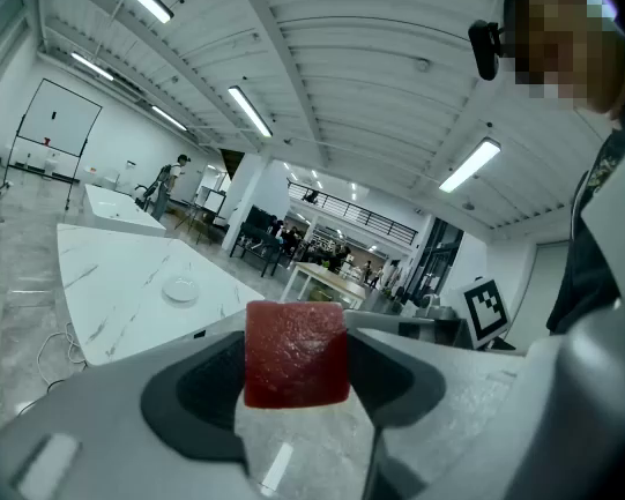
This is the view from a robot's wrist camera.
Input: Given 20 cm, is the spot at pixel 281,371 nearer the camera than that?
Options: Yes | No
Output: Yes
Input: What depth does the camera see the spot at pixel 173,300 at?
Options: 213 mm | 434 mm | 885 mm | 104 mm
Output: 434 mm
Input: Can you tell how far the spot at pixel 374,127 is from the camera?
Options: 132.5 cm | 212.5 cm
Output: 212.5 cm
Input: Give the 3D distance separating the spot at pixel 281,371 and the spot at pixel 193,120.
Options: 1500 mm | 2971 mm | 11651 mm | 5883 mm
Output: 5883 mm
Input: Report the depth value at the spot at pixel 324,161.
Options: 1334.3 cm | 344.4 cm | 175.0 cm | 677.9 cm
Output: 344.4 cm
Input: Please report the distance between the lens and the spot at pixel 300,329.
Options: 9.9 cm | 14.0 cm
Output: 9.9 cm
